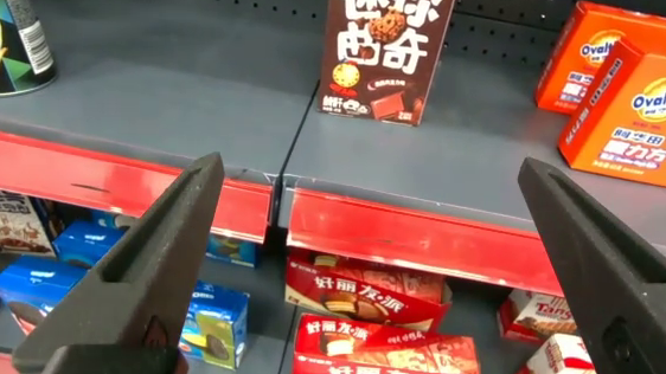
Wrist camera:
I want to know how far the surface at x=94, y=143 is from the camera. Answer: 257 mm
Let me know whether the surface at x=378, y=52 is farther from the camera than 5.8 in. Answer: yes
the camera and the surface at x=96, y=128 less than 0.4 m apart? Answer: yes
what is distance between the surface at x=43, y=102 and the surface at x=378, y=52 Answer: 243 mm
